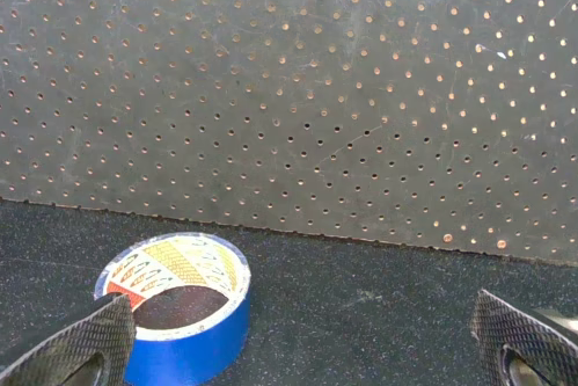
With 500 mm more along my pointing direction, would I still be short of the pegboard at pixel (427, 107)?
No
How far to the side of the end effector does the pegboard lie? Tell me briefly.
Probably 99 mm to the right.
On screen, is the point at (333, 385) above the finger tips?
No.
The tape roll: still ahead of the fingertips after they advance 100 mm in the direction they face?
Yes
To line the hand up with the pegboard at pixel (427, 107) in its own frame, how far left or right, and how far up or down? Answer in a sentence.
It's 99 mm to the right and 22 mm down in the gripper's frame.
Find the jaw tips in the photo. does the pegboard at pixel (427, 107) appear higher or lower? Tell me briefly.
In the photo, the pegboard at pixel (427, 107) appears higher than the jaw tips.
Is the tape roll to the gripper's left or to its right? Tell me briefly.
From what I can see, left.
